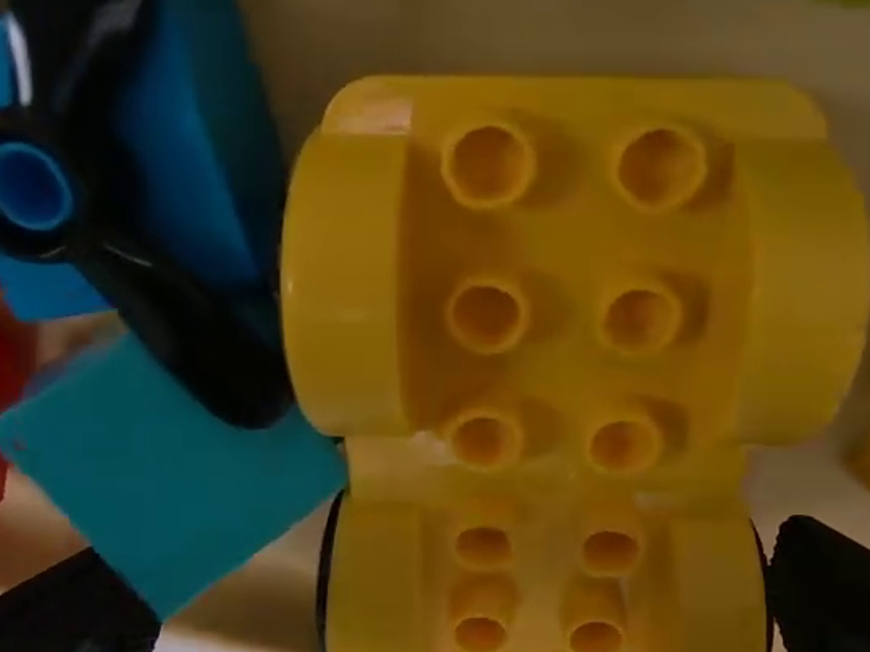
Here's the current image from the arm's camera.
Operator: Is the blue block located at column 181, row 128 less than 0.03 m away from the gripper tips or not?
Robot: No
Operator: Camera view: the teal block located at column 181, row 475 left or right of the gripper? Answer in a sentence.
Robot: In the photo, the teal block located at column 181, row 475 is found to the left of the gripper.
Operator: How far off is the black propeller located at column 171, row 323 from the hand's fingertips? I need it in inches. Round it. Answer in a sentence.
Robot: Right now, the black propeller located at column 171, row 323 is 2 in from the gripper tips.
